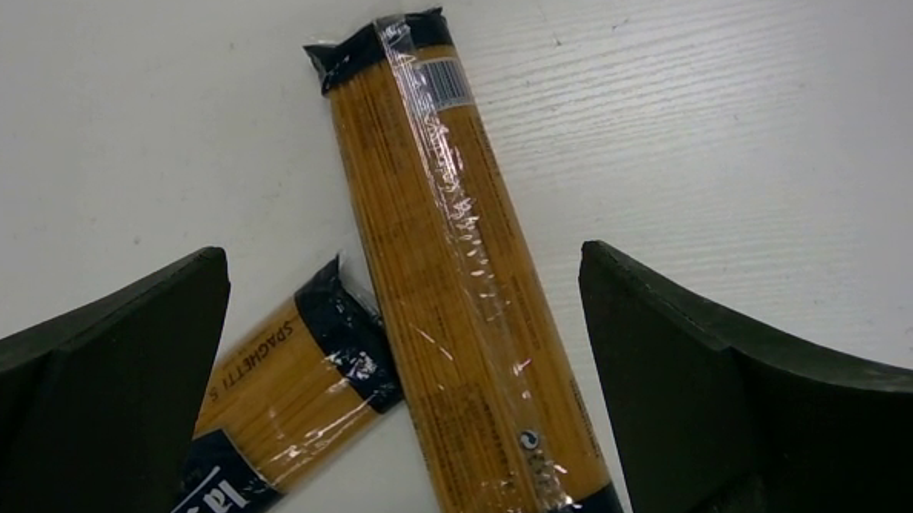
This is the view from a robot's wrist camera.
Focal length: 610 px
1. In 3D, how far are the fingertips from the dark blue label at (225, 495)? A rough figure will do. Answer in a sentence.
The Euclidean distance from the gripper fingertips to the dark blue label at (225, 495) is 22 centimeters.
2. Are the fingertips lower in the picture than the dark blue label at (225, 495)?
No.
